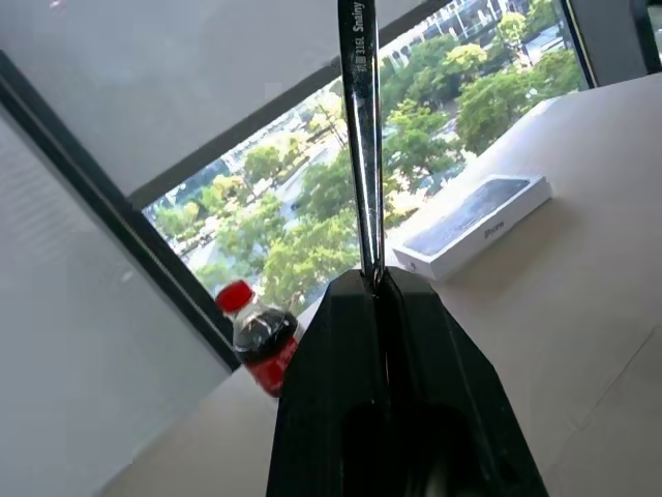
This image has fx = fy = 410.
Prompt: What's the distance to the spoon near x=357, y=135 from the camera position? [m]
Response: 0.089 metres

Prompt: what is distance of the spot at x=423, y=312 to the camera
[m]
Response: 0.074 metres

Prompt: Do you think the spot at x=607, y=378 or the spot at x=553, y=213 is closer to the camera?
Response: the spot at x=607, y=378

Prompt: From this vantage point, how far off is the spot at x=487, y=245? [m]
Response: 0.439 metres

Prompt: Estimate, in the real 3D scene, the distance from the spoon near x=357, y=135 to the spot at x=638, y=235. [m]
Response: 0.344 metres

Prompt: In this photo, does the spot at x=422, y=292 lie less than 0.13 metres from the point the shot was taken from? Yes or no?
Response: yes

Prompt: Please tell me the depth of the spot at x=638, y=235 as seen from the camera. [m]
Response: 0.341 metres

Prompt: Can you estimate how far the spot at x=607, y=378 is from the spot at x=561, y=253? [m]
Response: 0.144 metres

